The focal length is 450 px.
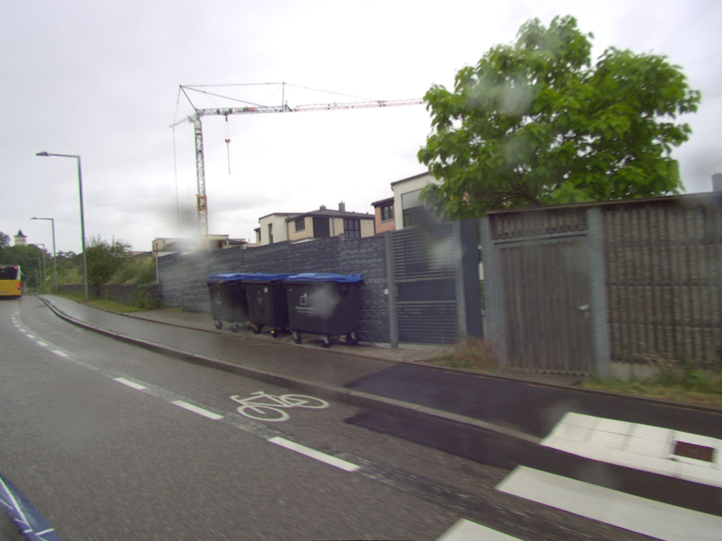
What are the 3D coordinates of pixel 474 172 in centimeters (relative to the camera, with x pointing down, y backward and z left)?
(-195, -920, -232)

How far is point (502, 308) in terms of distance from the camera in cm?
705

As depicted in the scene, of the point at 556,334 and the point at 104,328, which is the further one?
the point at 104,328

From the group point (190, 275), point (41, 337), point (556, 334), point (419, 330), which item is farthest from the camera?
point (190, 275)

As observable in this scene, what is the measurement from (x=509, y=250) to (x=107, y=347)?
365 inches

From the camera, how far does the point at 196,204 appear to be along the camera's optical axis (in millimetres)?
62988

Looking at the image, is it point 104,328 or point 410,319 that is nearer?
point 410,319

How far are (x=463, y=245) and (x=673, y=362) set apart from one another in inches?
127

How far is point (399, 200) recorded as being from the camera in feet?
91.2

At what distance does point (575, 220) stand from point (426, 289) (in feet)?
8.57

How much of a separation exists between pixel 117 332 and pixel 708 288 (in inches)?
522

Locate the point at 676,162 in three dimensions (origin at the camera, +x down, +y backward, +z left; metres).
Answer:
(-2.14, -9.12, -6.44)

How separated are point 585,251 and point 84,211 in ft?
89.4

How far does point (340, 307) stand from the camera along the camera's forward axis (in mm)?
8142

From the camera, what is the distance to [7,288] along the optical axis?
131 feet

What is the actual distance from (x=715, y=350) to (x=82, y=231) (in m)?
28.5

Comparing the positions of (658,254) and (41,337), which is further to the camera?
(41,337)

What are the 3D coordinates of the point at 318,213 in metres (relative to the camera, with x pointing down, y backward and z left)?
(-5.67, -46.43, 4.36)

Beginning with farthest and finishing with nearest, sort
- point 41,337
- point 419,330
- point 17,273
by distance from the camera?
point 17,273 → point 41,337 → point 419,330

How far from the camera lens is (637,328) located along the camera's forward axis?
595 centimetres

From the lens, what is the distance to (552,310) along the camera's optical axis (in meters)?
6.59

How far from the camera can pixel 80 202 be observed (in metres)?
25.6

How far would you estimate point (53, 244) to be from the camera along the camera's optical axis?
49552mm
